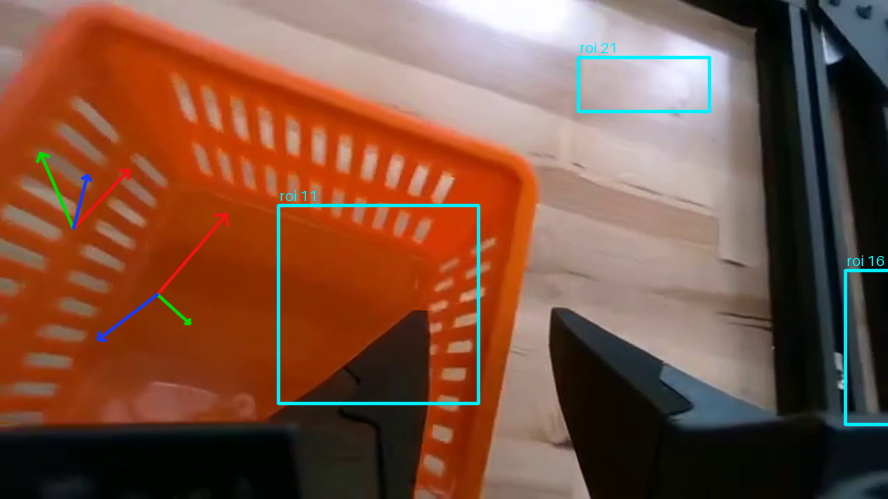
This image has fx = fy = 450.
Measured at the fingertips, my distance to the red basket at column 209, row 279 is 9.2 cm.
